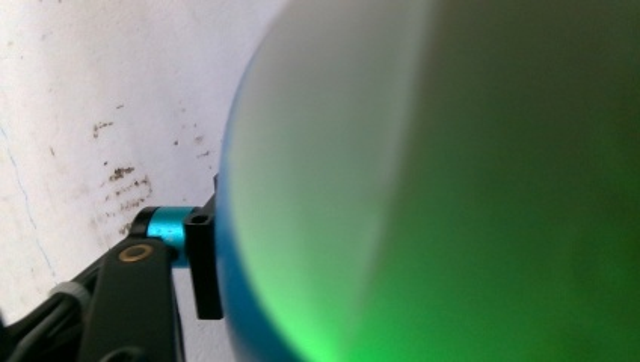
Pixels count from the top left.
Relative to the camera, point <91, 251> sits at a depth of 202 millimetres.
Along the camera's viewing axis, point <166, 163> is 207 millimetres out.
The camera is separated from point <30, 142> by 210 millimetres.
From the lens, point <98, 29> is about 217 millimetres away.
The distance between the lens and point <58, 74> is 214 millimetres.
Between point <166, 163> and point <58, 74>, the distance is 96 millimetres.
The z-distance from the camera to point <153, 52> is 215 millimetres.
